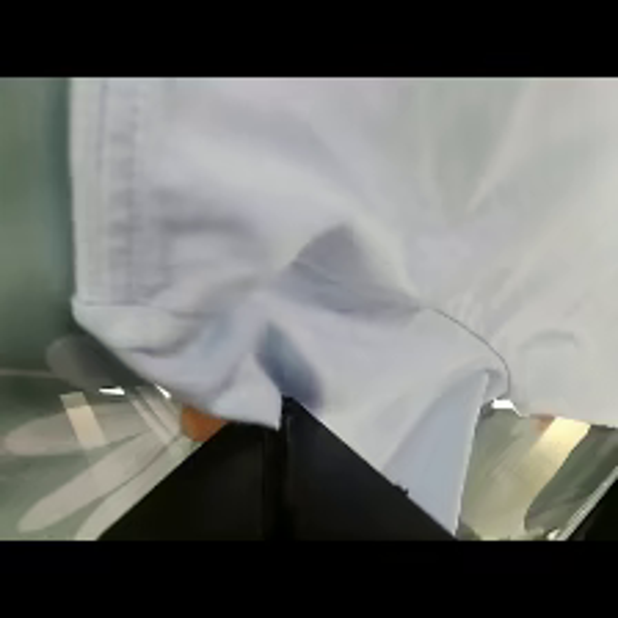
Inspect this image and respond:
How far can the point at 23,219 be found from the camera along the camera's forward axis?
0.114 m

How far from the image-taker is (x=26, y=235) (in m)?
0.116

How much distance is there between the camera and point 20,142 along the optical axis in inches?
4.18

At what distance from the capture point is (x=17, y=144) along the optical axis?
4.17 inches
